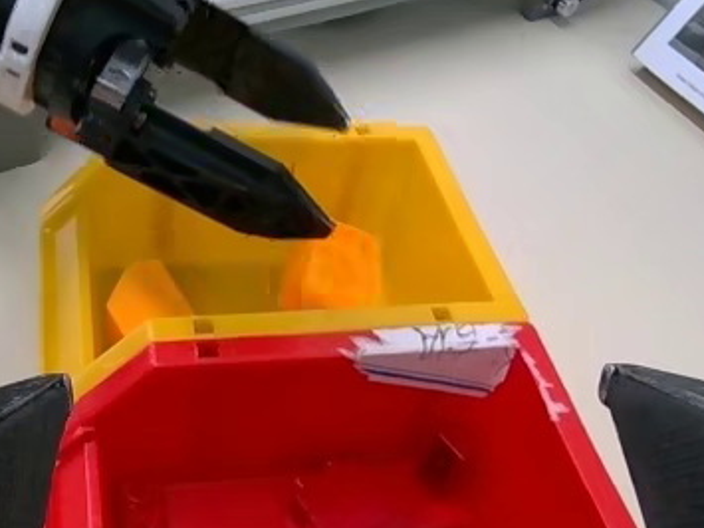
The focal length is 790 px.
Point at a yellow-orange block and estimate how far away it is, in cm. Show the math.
Pixel: (334, 274)
Edges: (286, 265), (381, 265)
Apparent span = 381 − 286 = 95 px
True span ≈ 3.8 cm
Depth = focal length × true span / apparent span = 790 × 3.8 / 95 = 31.6 cm
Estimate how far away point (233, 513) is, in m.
0.291
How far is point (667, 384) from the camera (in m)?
0.091
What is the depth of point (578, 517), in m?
0.239
